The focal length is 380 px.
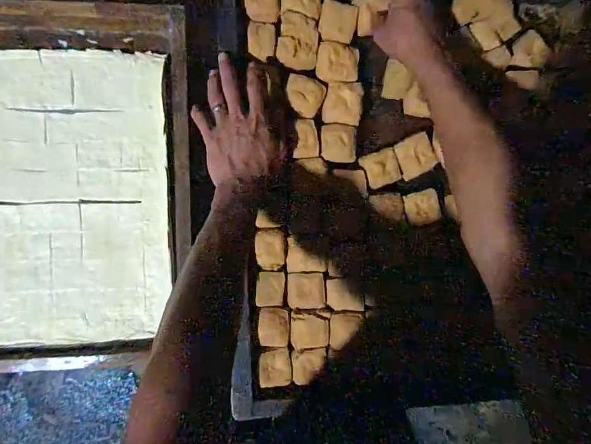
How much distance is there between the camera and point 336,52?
1.664 feet

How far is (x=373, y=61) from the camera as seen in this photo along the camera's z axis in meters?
0.528

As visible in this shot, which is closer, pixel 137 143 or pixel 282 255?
pixel 282 255

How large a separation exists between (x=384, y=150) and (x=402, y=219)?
0.098m

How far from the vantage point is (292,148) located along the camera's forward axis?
49.8cm

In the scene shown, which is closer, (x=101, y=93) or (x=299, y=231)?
(x=299, y=231)

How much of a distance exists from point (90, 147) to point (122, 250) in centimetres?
18.1

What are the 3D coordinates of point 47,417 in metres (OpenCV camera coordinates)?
(-0.895, 0.705, 1.346)

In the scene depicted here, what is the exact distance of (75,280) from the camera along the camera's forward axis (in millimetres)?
648

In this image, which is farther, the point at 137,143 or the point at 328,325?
the point at 137,143

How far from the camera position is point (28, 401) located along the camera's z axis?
1.316 metres

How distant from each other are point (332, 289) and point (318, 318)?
0.044 meters

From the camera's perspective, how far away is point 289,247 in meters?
0.507

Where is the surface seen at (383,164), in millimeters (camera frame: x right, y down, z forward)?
(121, -79, 520)

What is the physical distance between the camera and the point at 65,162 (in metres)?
0.626

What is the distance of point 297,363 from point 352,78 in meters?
0.392

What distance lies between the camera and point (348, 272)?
0.521 metres

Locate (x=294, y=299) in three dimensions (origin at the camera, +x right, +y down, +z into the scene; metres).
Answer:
(-0.001, 0.106, 0.510)

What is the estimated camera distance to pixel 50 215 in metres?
0.637

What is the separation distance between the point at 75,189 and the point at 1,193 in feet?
0.396

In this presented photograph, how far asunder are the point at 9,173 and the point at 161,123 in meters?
0.262
